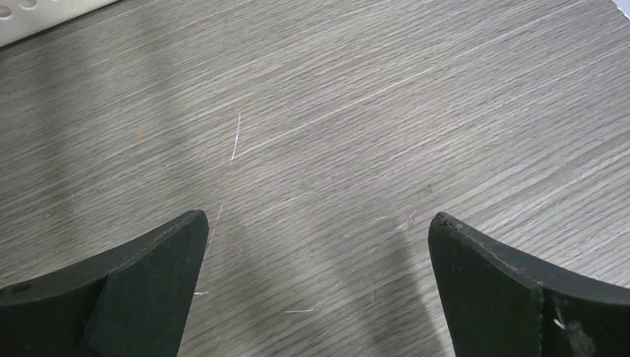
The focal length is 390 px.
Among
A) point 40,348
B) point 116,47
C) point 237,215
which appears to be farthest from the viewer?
point 116,47

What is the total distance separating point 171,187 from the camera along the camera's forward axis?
0.661ft

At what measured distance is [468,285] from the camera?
10.9cm

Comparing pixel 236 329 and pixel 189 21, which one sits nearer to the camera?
pixel 236 329

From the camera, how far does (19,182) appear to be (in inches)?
8.18

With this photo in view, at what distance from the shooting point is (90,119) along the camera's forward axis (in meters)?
0.220

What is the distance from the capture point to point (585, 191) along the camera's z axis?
18.5 centimetres

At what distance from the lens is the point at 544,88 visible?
20.8 centimetres

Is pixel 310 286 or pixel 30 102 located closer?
pixel 310 286

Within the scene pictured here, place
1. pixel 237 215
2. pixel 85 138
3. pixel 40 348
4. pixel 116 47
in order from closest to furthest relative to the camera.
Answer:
pixel 40 348 → pixel 237 215 → pixel 85 138 → pixel 116 47

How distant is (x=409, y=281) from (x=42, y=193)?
0.639 feet

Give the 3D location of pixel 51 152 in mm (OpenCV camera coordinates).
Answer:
(-146, -15, 214)

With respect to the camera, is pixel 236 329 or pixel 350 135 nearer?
pixel 236 329

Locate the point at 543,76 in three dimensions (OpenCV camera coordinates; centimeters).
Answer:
(12.9, -5.7, 21.1)

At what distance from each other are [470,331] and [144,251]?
92 millimetres

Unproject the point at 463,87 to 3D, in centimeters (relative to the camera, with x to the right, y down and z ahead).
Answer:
(8.3, -5.1, 21.2)

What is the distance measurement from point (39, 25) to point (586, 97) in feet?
1.066

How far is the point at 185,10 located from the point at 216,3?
0.020 m

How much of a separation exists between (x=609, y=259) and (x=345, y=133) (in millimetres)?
138

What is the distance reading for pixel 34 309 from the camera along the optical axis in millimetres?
63

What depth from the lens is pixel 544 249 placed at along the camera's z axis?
17.6cm

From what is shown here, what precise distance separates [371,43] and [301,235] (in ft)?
0.400

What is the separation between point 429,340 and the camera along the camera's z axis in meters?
0.166
